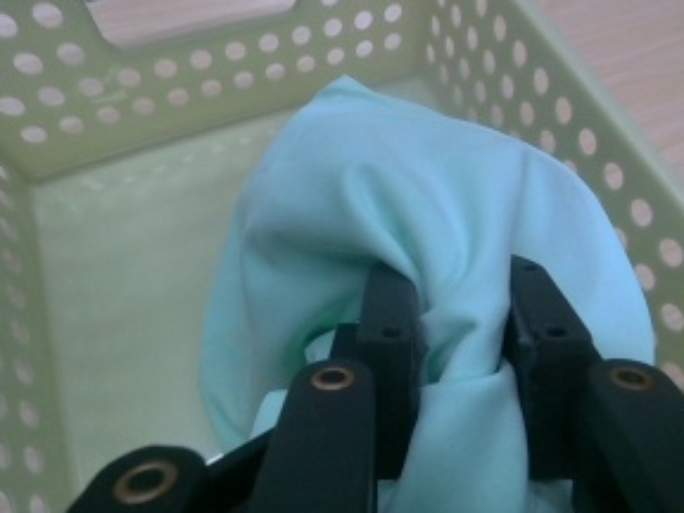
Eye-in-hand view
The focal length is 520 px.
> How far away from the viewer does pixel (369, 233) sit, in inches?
The z-distance from the camera to pixel (369, 233) is 3.8 inches.
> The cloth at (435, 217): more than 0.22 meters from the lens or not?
no
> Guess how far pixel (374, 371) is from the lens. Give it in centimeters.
The depth of pixel (374, 371) is 7.7 centimeters.
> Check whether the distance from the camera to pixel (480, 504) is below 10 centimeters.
yes
